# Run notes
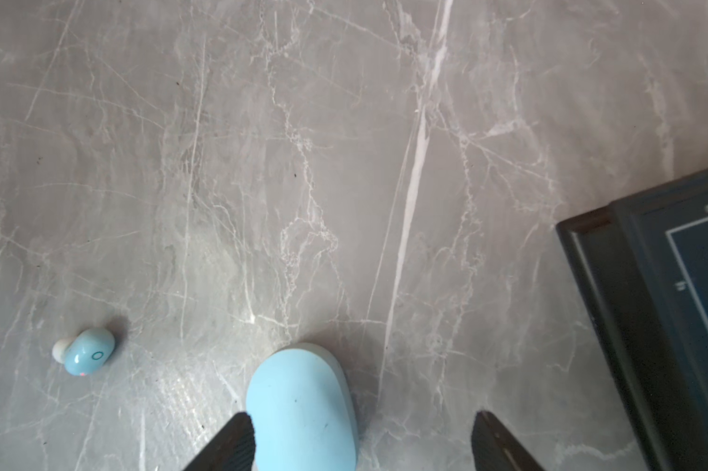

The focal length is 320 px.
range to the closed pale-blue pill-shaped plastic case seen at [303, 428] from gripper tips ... 4.3 cm.
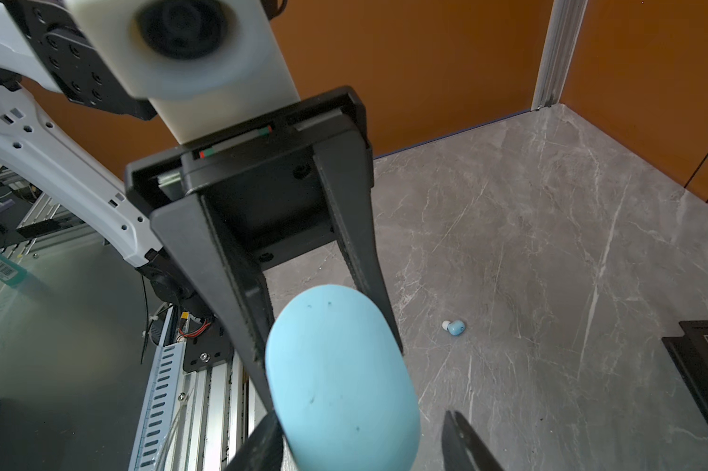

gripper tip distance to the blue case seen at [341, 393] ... 1.5 cm.
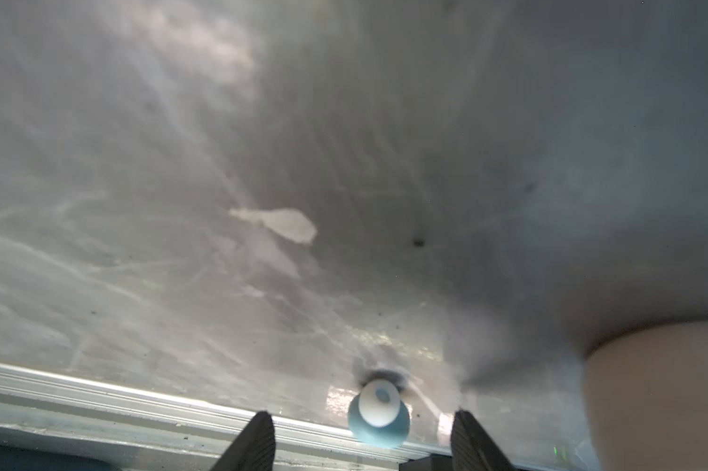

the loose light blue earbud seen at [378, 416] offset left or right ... Right by 0.6 cm.
